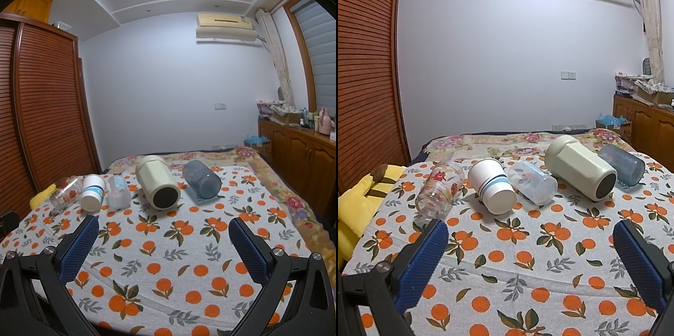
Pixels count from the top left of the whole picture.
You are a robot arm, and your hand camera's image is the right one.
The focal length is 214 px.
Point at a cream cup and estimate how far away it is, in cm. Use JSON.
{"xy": [582, 170], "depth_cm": 37.3}
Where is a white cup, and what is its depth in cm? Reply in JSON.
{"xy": [493, 189], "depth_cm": 32.6}
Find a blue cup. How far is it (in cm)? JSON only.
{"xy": [623, 166], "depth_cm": 41.8}
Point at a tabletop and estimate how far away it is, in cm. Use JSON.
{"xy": [533, 279], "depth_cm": 22.9}
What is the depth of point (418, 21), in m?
1.677
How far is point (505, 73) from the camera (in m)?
2.119
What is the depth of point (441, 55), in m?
1.910
